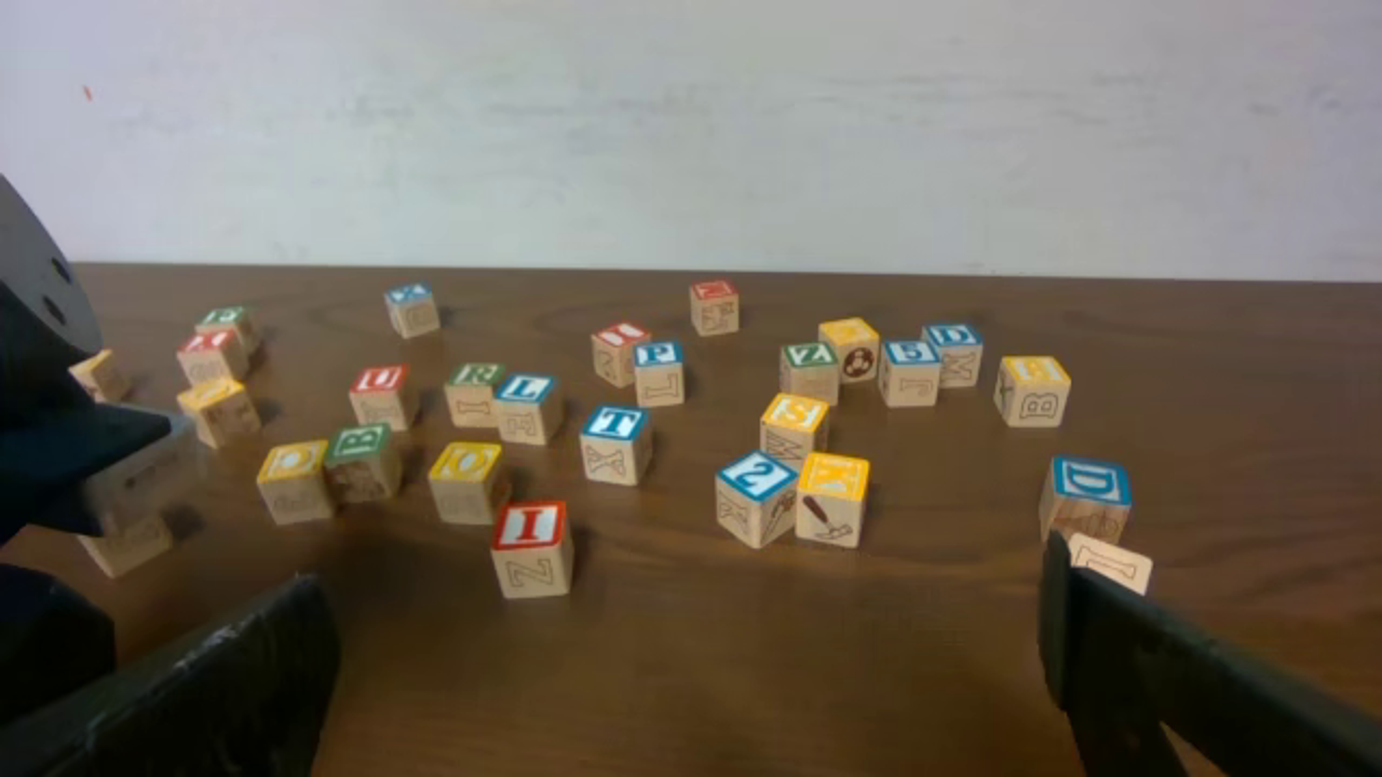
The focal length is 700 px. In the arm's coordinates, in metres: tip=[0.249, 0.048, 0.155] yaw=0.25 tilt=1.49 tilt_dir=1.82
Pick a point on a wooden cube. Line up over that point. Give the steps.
Wooden cube: at (534, 549)
Going straight down, the gripper lands: below the image
Offset right in the image ≈ -0.076 m
Offset up in the image ≈ 0.161 m
Image right, in the arm's axes = (cos(yaw), sin(yaw)) = (cos(0.25), sin(0.25)) = (0.969, 0.247)
Image up, in the arm's axes = (-sin(yaw), cos(yaw)) = (-0.247, 0.969)
Move = offset right × image right + offset up × image up = -0.076 × (0.969, 0.247) + 0.161 × (-0.247, 0.969) = (-0.113, 0.137) m
New position = tip + move = (0.249, 0.048) + (-0.113, 0.137) = (0.136, 0.185) m
Length of the move = √((-0.113)² + 0.137²) = 0.178 m
Already lined up (within 0.02 m)? 0.178 ≥ 0.02, so no
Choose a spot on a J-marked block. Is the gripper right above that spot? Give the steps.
J-marked block: at (1087, 497)
Going straight down, the gripper lands: below the image
Offset right in the image ≈ 0.171 m
Offset up in the image ≈ 0.186 m
Image right, in the arm's axes = (cos(yaw), sin(yaw)) = (cos(0.25), sin(0.25)) = (0.969, 0.247)
Image up, in the arm's axes = (-sin(yaw), cos(yaw)) = (-0.247, 0.969)
Move = offset right × image right + offset up × image up = 0.171 × (0.969, 0.247) + 0.186 × (-0.247, 0.969) = (0.120, 0.222) m
New position = tip + move = (0.249, 0.048) + (0.120, 0.222) = (0.369, 0.270) m
Length of the move = √(0.120² + 0.222²) = 0.252 m
Lined up (within 0.02 m)? 0.252 ≥ 0.02, so no
